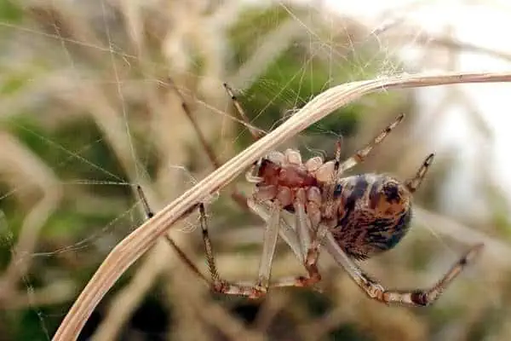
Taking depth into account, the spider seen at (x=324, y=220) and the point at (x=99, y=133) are 0.013 meters apart.
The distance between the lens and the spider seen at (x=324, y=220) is 0.052 meters.
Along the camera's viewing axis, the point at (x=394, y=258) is 0.064 meters out.
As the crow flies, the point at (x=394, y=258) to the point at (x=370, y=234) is 0.014 meters.
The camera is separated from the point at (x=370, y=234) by 0.051 meters.
